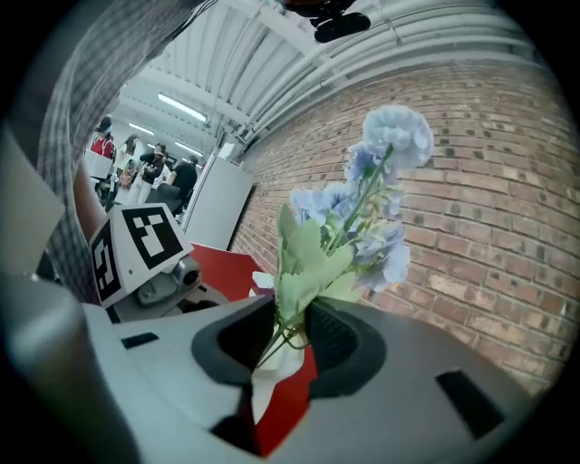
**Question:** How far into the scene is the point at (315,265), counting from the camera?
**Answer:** Close to 9.7 cm.

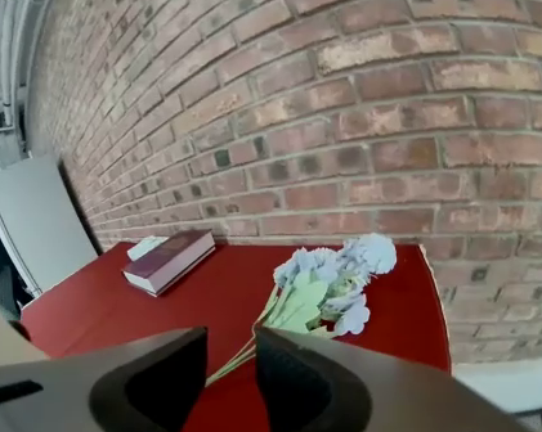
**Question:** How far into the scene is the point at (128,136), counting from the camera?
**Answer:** Close to 52.8 cm.

